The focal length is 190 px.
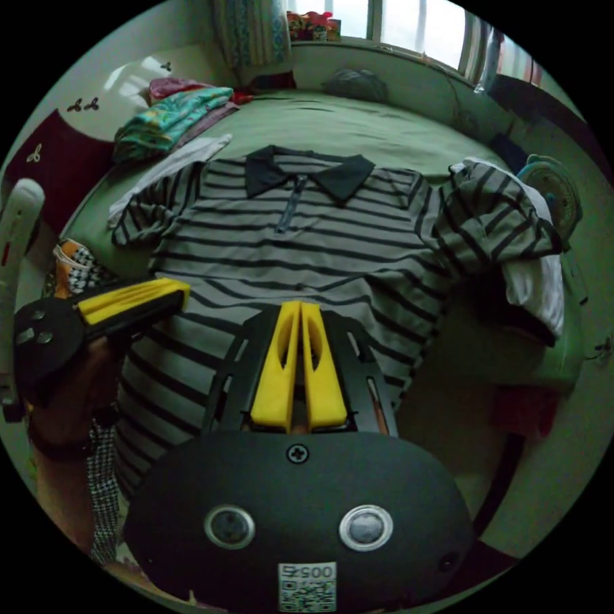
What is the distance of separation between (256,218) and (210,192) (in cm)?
14.0

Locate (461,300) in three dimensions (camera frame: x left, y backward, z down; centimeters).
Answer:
(-23.6, -23.0, -1.1)

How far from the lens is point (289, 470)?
4.0 centimetres

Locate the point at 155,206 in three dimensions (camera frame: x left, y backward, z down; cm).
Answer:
(31.5, -28.3, -21.2)

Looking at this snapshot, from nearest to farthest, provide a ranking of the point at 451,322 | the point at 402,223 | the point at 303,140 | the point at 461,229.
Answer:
the point at 461,229, the point at 451,322, the point at 402,223, the point at 303,140

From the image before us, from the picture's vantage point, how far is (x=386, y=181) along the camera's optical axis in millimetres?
310

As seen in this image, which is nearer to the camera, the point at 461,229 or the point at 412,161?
the point at 461,229

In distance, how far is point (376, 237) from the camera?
26.7cm

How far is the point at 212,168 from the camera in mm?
312

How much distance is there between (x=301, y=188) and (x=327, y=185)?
4.8 cm

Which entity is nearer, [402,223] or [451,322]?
[451,322]

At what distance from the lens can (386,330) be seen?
215 mm

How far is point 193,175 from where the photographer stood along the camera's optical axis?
30.5cm

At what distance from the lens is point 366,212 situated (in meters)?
0.291

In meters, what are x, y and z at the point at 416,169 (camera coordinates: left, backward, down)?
(-0.282, -0.359, -0.353)

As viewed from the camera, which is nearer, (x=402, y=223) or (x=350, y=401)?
(x=350, y=401)

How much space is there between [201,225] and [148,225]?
0.145 meters

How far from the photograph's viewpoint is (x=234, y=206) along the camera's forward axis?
30.7cm

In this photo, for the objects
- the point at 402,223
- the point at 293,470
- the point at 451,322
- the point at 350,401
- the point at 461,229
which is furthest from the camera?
the point at 402,223

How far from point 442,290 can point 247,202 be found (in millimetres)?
352

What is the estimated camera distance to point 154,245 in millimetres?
279

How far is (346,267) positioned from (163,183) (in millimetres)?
427

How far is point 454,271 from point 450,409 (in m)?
0.188
